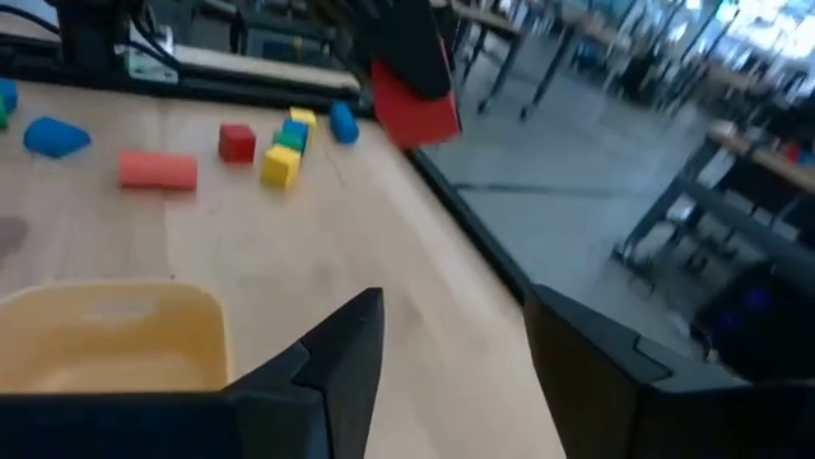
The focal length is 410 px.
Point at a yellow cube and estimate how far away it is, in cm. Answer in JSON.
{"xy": [282, 158], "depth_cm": 42.6}
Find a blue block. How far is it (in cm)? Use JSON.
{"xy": [55, 139], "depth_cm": 35.7}
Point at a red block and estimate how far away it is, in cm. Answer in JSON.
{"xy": [236, 138], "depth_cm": 42.7}
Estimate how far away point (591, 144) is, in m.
4.011
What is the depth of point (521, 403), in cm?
32.3
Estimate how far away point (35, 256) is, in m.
0.281
